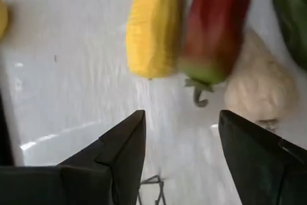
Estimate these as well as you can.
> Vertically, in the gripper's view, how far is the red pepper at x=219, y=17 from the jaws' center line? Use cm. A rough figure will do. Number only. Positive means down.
-4
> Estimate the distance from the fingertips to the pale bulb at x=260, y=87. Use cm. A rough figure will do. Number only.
7
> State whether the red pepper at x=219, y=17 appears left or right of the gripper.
right
